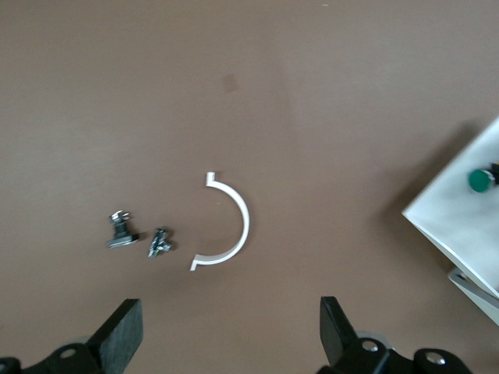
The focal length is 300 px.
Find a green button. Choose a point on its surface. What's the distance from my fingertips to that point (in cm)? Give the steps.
Where the fingertips would meet: at (232, 304), depth ≈ 16.4 cm
Green button: at (480, 179), depth ≈ 53.7 cm
Ahead = object depth − fingertip depth = 53.7 − 16.4 = 37.3 cm
Right of the fingertips ≈ 42.1 cm
Down from the fingertips ≈ -8.2 cm
Distance = √(ahead² + right² + down²) = √(37.3² + 42.1² + (-8.2)²) = 56.8 cm
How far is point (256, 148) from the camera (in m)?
0.56
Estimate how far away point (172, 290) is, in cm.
61.2
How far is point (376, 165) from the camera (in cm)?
56.7
